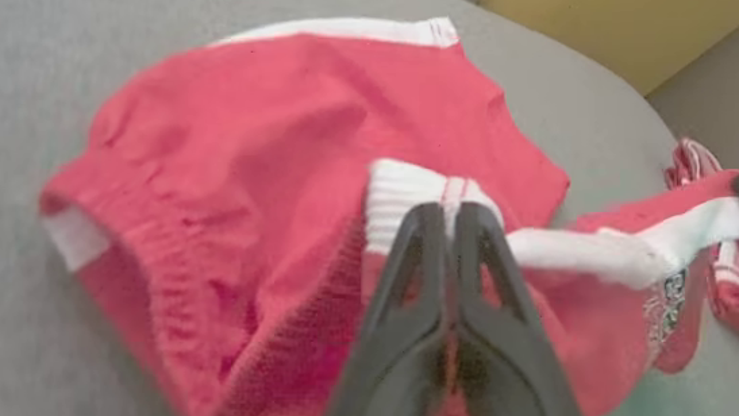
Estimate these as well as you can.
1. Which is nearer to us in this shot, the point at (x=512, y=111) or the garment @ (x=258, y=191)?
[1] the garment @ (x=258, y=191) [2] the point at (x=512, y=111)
[1] the garment @ (x=258, y=191)
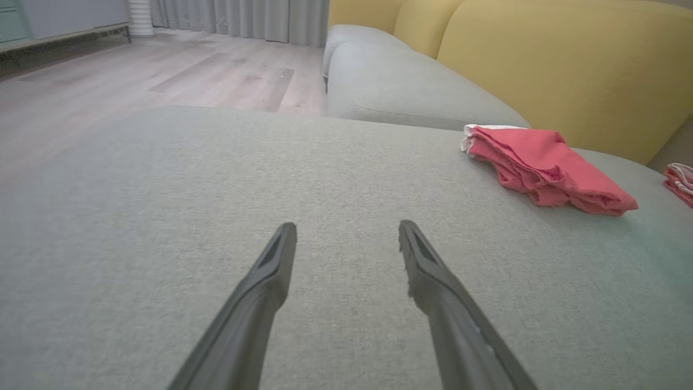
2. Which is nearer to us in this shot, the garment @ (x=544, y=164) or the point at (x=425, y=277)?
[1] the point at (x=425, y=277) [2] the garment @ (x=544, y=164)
[1] the point at (x=425, y=277)
